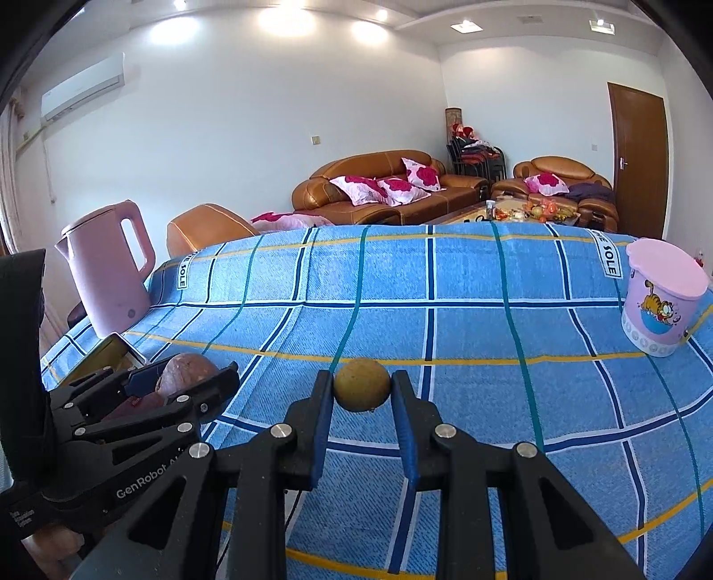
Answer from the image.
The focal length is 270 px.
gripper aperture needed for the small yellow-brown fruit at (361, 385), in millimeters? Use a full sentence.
To fit around the small yellow-brown fruit at (361, 385), the fingers should spread 23 millimeters.

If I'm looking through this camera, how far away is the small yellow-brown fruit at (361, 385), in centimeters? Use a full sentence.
The estimated depth of the small yellow-brown fruit at (361, 385) from the camera is 10.8 centimeters.

